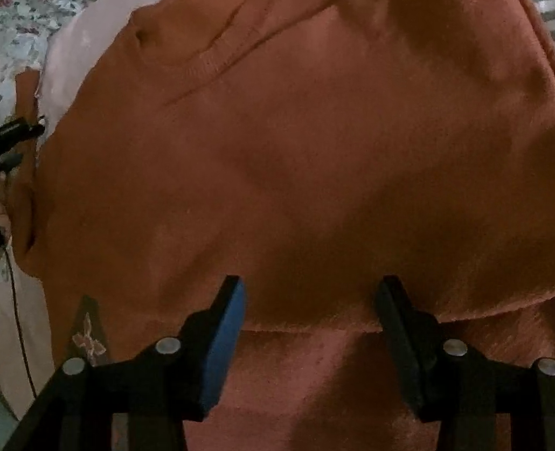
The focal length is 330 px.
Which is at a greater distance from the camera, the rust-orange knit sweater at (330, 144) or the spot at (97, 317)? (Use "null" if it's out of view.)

The spot at (97, 317)

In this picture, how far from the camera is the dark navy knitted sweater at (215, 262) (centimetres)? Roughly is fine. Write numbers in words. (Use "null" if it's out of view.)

null

